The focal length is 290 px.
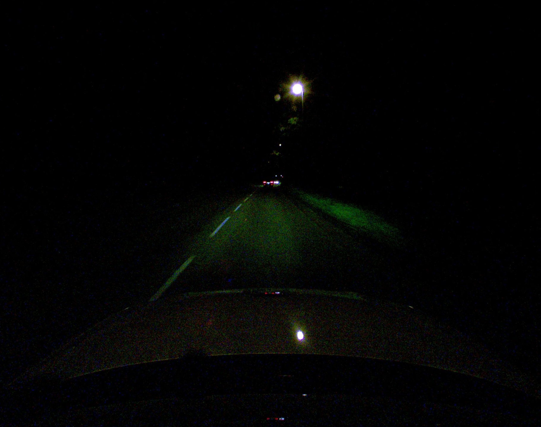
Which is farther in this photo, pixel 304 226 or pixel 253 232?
pixel 304 226

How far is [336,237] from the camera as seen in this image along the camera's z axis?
7411 millimetres

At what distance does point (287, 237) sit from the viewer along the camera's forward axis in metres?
7.63

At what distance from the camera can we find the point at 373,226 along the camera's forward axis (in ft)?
21.7

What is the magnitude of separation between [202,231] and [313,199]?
22.4 feet

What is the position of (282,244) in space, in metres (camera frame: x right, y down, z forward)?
(0.26, 0.71, 6.73)

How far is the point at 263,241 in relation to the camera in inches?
280

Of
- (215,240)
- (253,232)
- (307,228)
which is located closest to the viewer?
(215,240)

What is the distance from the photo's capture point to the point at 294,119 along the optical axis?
24572mm

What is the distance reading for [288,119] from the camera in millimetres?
26667

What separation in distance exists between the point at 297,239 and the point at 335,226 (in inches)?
87.3

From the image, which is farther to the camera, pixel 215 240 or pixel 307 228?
pixel 307 228

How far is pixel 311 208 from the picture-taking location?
14290 mm

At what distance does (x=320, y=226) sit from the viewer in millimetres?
9090

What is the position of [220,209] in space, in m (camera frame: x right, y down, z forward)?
(-2.46, -0.17, 14.07)

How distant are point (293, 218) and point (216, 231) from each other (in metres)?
3.61

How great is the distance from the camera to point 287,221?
33.9 feet

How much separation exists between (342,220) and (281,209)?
5.56 m

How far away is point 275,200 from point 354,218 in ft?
38.5

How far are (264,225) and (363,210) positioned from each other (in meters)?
3.25

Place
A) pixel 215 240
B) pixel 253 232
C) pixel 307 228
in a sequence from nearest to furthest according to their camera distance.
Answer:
pixel 215 240 → pixel 253 232 → pixel 307 228

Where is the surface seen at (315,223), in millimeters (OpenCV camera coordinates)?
(1497, 336, 9797)
